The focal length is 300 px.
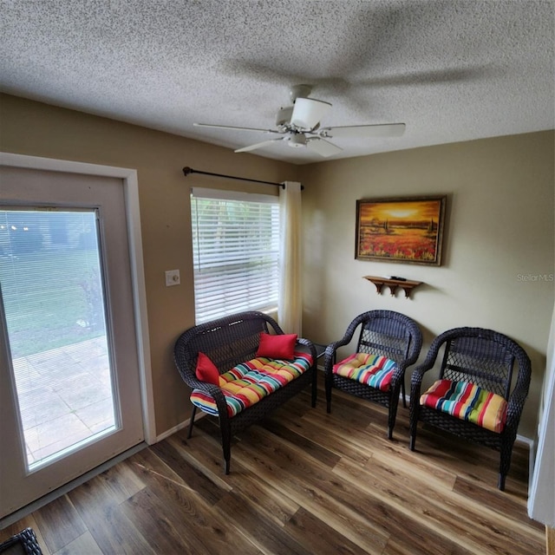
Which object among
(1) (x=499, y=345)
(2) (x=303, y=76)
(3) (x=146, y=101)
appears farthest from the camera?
(1) (x=499, y=345)

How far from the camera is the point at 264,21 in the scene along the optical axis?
1.06 metres

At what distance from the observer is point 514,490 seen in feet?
6.66

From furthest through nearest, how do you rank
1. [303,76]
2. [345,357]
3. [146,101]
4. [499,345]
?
[345,357] → [499,345] → [146,101] → [303,76]

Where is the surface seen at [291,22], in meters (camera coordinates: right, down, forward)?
(0.05, -0.90, 1.07)

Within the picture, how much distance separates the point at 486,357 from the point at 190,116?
2994 millimetres

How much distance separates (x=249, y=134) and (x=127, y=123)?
0.88m

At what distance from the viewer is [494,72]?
55.3 inches

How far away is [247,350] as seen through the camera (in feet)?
9.76

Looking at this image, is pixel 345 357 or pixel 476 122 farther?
pixel 345 357

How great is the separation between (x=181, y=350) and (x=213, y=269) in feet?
2.65

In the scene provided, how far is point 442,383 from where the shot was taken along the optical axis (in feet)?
8.26

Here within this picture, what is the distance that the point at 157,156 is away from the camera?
2314mm

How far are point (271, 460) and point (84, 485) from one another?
4.26 ft

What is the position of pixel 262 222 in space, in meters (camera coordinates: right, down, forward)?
(-0.17, -0.61, 3.34)

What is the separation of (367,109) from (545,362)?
93.5 inches

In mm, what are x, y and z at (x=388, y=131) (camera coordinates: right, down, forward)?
(591, -775, 1604)

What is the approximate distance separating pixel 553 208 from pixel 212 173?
271 centimetres

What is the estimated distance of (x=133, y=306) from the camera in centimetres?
231

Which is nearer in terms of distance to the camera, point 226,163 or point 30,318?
point 30,318

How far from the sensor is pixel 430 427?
2.66m

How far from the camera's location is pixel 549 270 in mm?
2330

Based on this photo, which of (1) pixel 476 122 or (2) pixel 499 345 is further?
(2) pixel 499 345
